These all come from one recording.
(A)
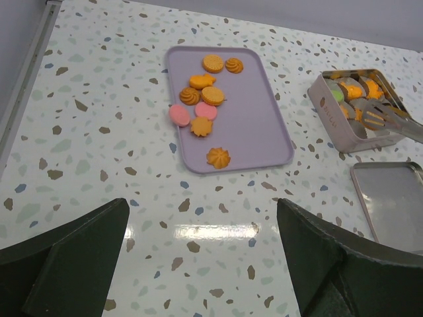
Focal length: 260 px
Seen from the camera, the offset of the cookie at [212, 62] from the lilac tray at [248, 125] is 74 mm left, 145 mm up and 43 mm forward.
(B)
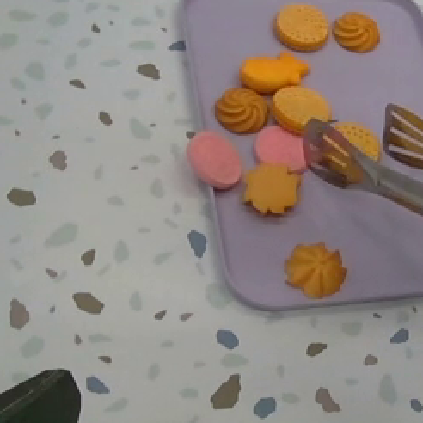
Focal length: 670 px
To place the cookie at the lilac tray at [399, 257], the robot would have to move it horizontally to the right in the image.
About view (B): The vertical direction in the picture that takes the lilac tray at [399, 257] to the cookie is up.
